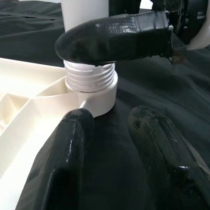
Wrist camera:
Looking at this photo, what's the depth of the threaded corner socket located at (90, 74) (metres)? 0.169 m
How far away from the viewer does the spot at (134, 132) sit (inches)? 3.5 in
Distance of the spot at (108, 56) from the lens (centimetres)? 10.5 cm
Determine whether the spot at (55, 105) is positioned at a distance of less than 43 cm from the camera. yep
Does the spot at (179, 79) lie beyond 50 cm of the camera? nope
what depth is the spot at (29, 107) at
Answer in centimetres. 17.7 cm
